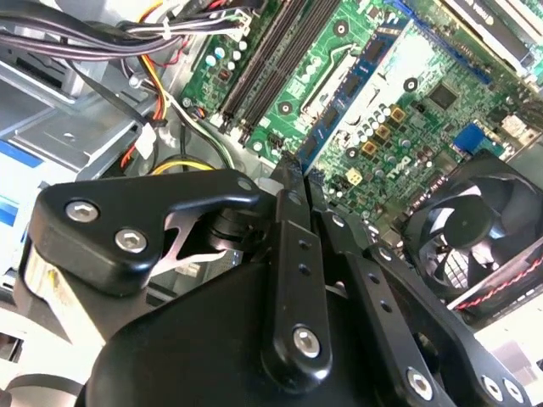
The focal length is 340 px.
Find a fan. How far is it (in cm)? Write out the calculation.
Position in the image: (475, 230)
Endpoints: (419, 269), (526, 180)
Size in the image = √((526 - 419)² + (269 - 180)²) = 139 px
Actual size ≈ 9.2 cm
Depth = focal length · actual size / size in the image = 340 · 9.2 / 139 = 22.5 cm
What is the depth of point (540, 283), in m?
0.189
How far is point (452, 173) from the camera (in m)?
0.269
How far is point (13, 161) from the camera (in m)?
0.151
